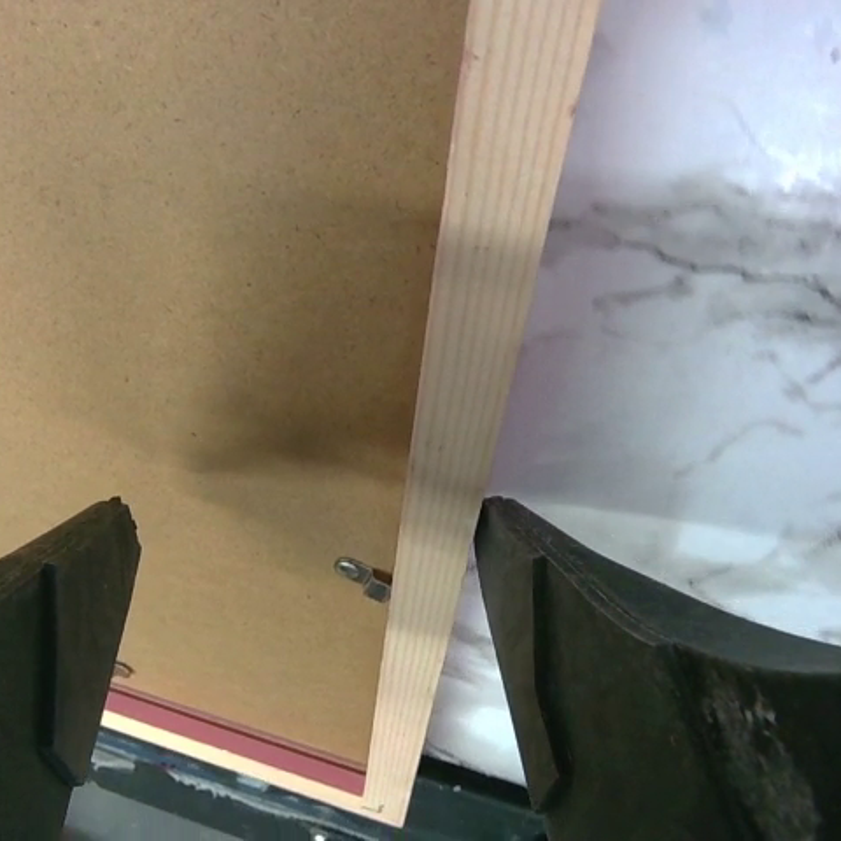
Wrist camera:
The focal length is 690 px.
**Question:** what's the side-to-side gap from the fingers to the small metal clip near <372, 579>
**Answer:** Right 1.6 cm.

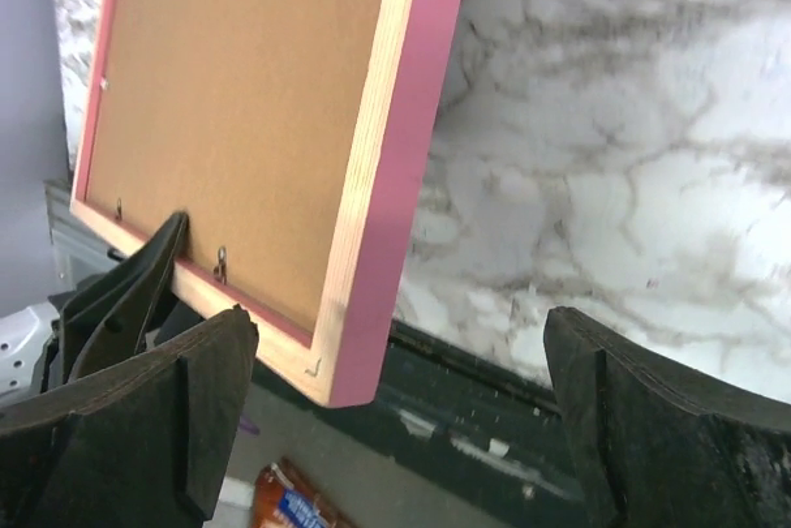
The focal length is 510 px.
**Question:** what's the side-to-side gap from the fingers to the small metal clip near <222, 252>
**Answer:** Left 9.1 cm.

